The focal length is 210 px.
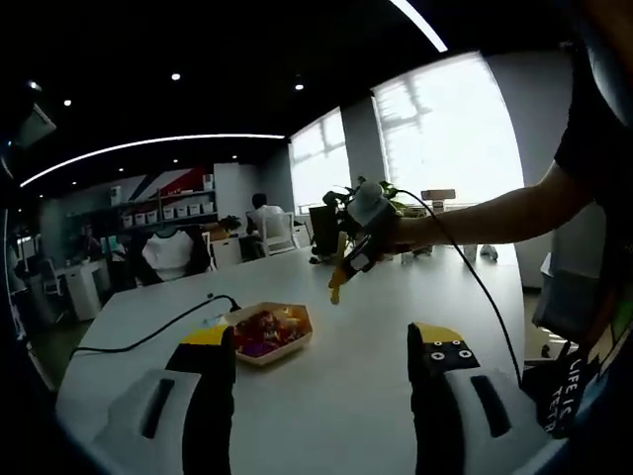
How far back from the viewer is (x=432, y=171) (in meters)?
2.032

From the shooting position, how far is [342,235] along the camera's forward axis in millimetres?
388

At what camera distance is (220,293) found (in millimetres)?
633

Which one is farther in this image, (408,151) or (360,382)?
(408,151)

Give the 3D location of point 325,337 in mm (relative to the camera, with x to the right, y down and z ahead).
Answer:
(7, 192, 357)

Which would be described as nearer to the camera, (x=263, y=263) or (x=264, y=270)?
(x=264, y=270)

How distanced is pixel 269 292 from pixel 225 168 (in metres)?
4.862

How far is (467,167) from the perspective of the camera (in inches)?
67.11

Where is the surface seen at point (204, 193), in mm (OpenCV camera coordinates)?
(-2775, -989, 4270)

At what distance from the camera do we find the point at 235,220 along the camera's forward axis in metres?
2.923

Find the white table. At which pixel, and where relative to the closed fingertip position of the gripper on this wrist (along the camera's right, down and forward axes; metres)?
(356, 395), offset (0.047, 0.156, 0.084)

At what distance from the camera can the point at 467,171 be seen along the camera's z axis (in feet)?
5.624

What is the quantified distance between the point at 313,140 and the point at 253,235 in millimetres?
2053

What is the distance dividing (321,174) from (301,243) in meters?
1.318

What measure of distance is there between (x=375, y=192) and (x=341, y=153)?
9.960ft

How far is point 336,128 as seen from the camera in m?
3.067

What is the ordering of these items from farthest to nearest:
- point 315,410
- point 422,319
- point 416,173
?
point 416,173 > point 422,319 > point 315,410

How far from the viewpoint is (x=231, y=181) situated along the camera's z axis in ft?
15.286
